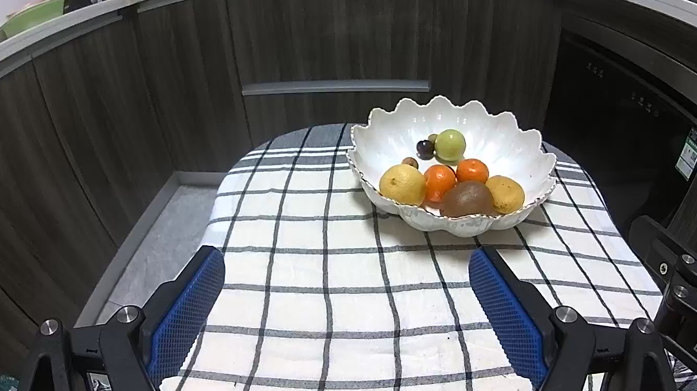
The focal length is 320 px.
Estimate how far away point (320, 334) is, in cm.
26.4
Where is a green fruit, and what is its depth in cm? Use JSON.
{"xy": [450, 145], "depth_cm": 45.1}
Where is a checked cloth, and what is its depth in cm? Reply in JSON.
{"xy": [330, 275], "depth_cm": 32.4}
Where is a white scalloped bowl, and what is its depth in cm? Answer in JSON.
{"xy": [486, 124], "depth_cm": 48.6}
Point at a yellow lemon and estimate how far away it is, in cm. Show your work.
Location: (403, 184)
Edges: (380, 178), (425, 189)
Span in the image = √((425 - 380)² + (189 - 178)²) = 46 px
True span ≈ 5.4 cm
Distance from the camera = focal length × true span / span in the image = 320 × 5.4 / 46 = 37.6 cm
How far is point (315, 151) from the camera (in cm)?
53.1
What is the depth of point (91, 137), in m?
0.716
